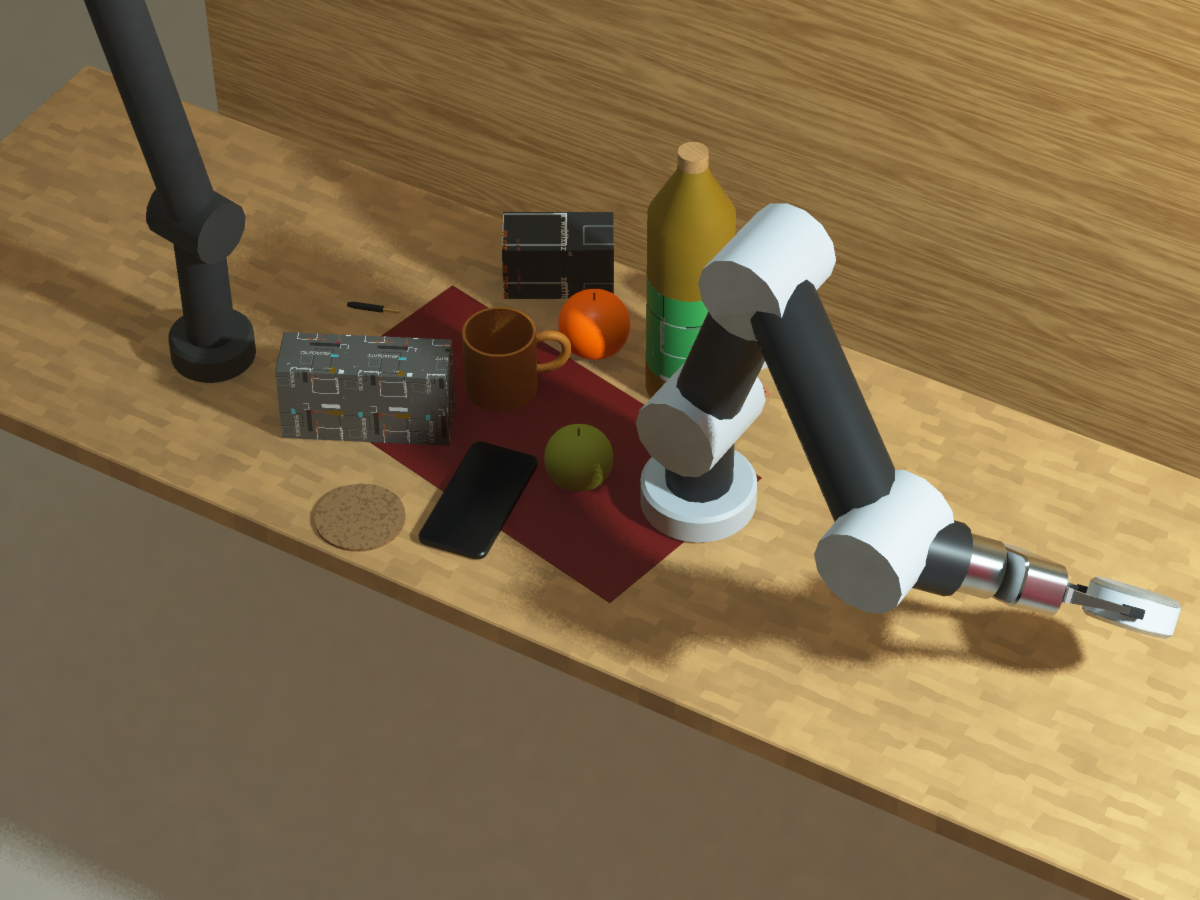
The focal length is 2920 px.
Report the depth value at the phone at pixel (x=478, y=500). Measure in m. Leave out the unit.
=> 2.92
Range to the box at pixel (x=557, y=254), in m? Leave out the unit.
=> 3.10
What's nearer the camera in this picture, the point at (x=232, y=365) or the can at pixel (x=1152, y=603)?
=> can at pixel (x=1152, y=603)
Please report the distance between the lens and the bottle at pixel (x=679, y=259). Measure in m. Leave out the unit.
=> 2.87
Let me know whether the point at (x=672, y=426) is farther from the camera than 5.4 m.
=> nope
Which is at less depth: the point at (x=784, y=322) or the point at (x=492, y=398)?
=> point at (x=784, y=322)
